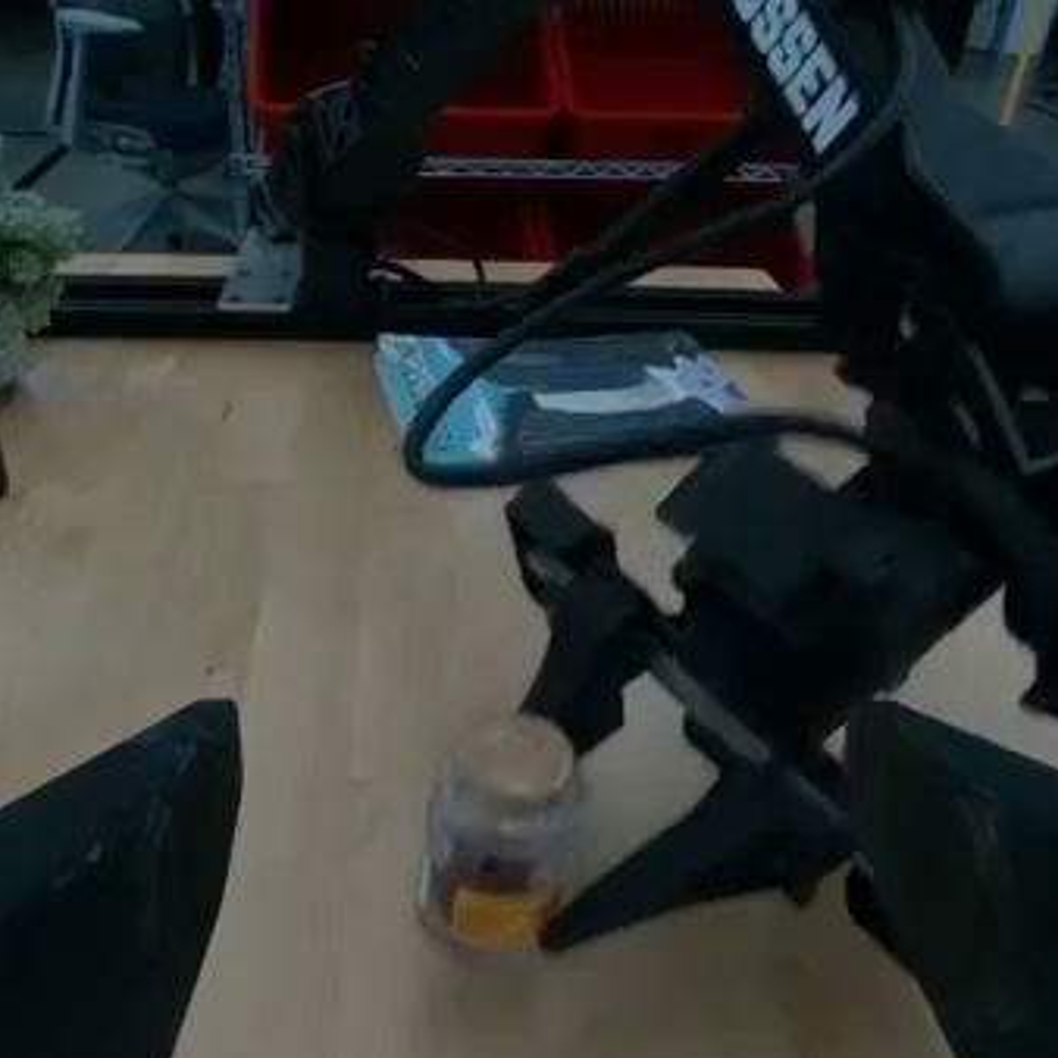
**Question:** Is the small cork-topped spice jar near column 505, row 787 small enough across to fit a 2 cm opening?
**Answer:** No

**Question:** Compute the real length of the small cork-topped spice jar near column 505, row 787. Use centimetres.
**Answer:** 6.0

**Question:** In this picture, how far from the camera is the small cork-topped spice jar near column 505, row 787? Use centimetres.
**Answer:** 24.8

